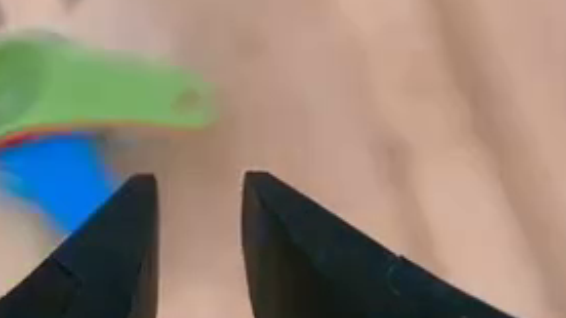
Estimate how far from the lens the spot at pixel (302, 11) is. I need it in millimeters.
399 mm

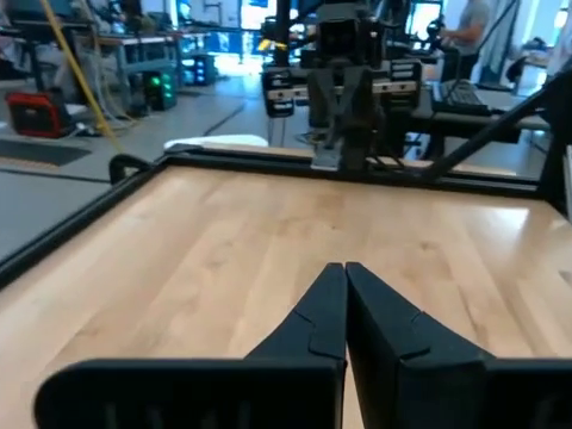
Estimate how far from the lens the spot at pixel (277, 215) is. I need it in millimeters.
606 mm

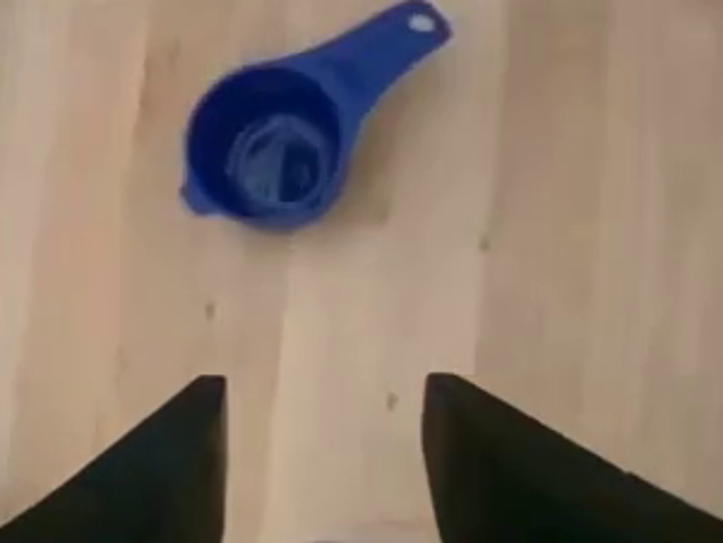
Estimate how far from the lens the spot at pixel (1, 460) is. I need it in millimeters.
402 mm

